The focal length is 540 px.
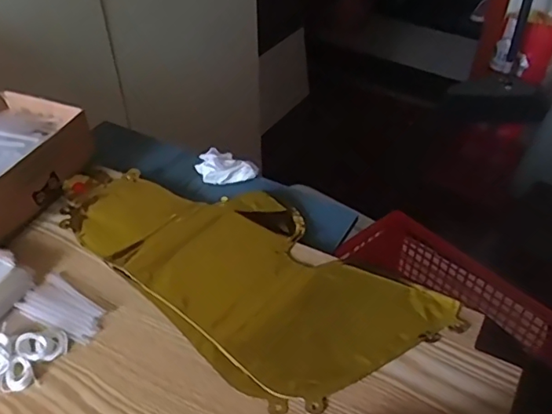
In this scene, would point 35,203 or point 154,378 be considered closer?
point 154,378

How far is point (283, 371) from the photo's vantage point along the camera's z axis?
46.7 centimetres

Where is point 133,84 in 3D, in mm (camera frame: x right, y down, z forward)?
(-451, -389, 1739)

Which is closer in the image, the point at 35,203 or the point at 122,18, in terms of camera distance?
the point at 35,203

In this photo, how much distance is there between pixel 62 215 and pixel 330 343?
0.345 metres

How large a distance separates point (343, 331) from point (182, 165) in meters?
0.318

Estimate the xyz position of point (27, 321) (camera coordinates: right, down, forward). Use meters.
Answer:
(-0.232, 0.107, 0.505)

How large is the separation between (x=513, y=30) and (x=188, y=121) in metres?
1.249

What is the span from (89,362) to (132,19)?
1361 millimetres

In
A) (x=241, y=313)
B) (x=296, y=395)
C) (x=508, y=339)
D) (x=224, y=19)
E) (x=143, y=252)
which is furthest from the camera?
(x=224, y=19)

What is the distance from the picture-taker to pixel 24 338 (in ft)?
1.563

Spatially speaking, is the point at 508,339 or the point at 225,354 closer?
the point at 225,354

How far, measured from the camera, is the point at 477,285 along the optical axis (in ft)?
3.156

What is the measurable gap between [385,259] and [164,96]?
3.217 feet

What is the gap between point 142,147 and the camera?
0.741m

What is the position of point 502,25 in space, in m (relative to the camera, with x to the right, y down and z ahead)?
(0.849, -0.681, 2.056)

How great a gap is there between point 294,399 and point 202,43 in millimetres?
1357

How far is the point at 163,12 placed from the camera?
1602 millimetres

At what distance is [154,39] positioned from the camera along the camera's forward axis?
1650 millimetres

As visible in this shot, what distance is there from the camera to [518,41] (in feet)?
6.841

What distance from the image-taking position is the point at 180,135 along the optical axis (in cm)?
177.2

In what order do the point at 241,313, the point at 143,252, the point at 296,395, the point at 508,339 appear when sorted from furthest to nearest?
the point at 508,339 > the point at 143,252 > the point at 241,313 > the point at 296,395

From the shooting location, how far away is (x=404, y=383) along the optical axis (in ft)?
1.515
